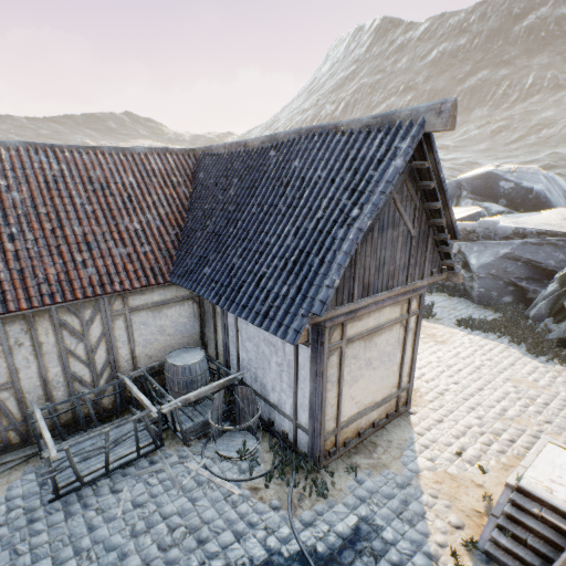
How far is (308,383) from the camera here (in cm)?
625

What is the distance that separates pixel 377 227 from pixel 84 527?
6768mm

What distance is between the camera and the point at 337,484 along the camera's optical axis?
6.16 metres

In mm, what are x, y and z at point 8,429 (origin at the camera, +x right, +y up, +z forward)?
(-5437, -2898, 6564)

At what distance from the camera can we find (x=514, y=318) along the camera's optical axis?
13.4m

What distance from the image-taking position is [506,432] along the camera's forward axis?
24.8ft

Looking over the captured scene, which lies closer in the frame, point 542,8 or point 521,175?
point 521,175

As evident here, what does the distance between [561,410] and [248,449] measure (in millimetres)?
7220

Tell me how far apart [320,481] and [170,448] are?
120 inches

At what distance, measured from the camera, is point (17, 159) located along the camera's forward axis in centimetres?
791

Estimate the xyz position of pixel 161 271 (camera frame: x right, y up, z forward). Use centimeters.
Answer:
(-281, 26, 805)

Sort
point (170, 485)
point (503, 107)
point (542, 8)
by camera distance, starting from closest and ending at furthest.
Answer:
point (170, 485)
point (503, 107)
point (542, 8)

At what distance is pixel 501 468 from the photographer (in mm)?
6619

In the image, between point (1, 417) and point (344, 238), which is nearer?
point (344, 238)

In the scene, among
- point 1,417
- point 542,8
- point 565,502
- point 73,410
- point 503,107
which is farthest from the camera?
point 542,8

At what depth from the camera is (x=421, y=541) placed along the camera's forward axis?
205 inches

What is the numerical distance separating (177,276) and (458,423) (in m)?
6.99

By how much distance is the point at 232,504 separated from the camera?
571cm

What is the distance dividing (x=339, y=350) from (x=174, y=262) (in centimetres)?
449

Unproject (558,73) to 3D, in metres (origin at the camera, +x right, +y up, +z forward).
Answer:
(51.26, 38.91, 71.18)

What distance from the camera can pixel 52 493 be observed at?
570 centimetres

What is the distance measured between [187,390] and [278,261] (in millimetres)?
4011

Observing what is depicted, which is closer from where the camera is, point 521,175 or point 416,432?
point 416,432
